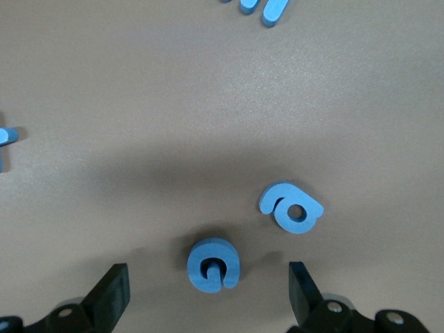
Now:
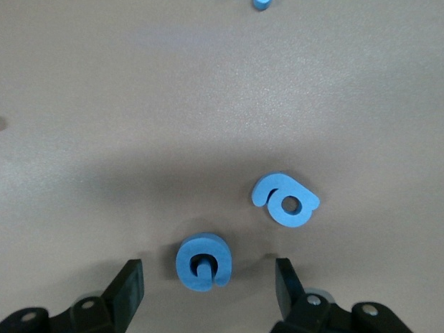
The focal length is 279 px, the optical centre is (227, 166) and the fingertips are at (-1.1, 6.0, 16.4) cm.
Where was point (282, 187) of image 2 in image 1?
[289, 196]
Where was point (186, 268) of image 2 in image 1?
[197, 271]
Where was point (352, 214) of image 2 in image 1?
[354, 222]
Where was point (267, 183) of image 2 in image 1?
[274, 192]
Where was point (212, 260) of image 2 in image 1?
[221, 264]
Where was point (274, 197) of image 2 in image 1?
[280, 206]
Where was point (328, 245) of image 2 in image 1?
[331, 250]
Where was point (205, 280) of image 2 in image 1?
[214, 282]
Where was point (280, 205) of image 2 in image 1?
[286, 213]
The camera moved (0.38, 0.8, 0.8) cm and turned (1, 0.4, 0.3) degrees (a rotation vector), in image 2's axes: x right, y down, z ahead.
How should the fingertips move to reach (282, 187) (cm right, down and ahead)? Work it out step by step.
In image 1: (289, 196)
Lens distortion: small
With the camera's turn undone = (289, 196) rotated by (-1, -0.4, -0.3) degrees = (287, 201)
Shift in y = 201 - 187 = 14 px
Pixels from centre = 201 - 166 = 35 px
Depth = (focal length × move down - pixels from centre × move ahead) / shift = (279 × 0.8 - 35 × 0.8) / 14 = (223.2 - 28) / 14 = 195.2 / 14 = 13.9 cm
Right of the camera = (x - centre x) × depth / focal length = (282 - 227) × 13.9 / 279 = 2.7 cm
Down from the camera = (y - centre y) × depth / focal length = (187 - 166) × 13.9 / 279 = 1.0 cm
Offset = (right, down, depth) - fingertips = (2.7, 1.0, 13.9) - (-1.1, 6.0, 16.4) = (3.8, -5.0, -2.5) cm
Would closing now pinch that exact spot? no
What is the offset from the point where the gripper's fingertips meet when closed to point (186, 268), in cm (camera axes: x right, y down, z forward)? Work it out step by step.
In image 1: (197, 271)
Lens distortion: small
With the camera's turn undone = (197, 271) rotated by (-1, -0.4, -0.3) degrees = (195, 277)
Shift in x = 195 - 186 = 9 px, too small to triangulate
Estimated depth ≈ 15.2 cm
Right of the camera = (x - centre x) × depth / focal length = (186 - 227) × 15.2 / 279 = -2.2 cm
Down from the camera = (y - centre y) × depth / focal length = (268 - 166) × 15.2 / 279 = 5.6 cm
Offset = (right, down, depth) - fingertips = (-2.2, 5.6, 15.2) - (-1.1, 6.0, 16.4) = (-1.1, -0.4, -1.2) cm
Would closing now pinch that exact spot? yes
